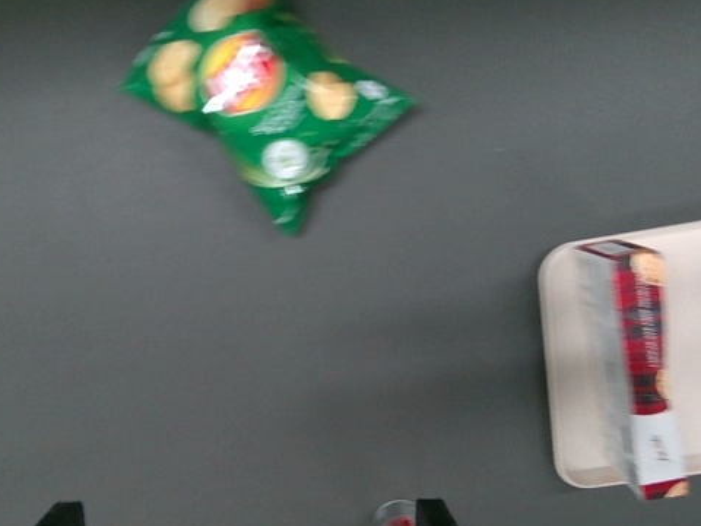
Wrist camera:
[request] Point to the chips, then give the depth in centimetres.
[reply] (262, 85), 47.9 centimeters
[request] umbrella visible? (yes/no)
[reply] No
